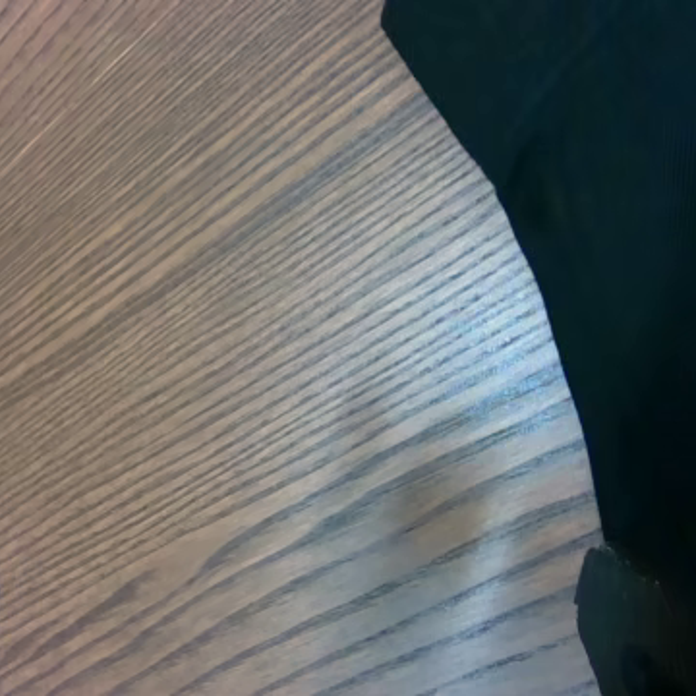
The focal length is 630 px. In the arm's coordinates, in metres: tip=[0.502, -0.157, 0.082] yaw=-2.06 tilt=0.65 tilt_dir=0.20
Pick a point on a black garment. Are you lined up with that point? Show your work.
Black garment: at (679, 126)
Where the gripper would land if lowered straight down: (423, 487)
Gap right in the image ≈ 0.063 m
Gap up in the image ≈ 0.089 m
Image right, in the arm's axes = (cos(yaw), sin(yaw)) = (cos(-2.06), sin(-2.06)) = (-0.470, -0.883)
Image up, in the arm's axes = (-sin(yaw), cos(yaw)) = (0.883, -0.470)
Move = gap right * image right + gap up * image up = 0.063 * (-0.470, -0.883) + 0.089 * (0.883, -0.470) = (0.049, -0.097) m
Target = tip + move = (0.502, -0.157) + (0.049, -0.097) = (0.551, -0.254) m
Length of the move = sqrt(0.049^2 + (-0.097)^2) = 0.109 m
Lined up (within 0.02 m)? 0.109 >= 0.02, so no
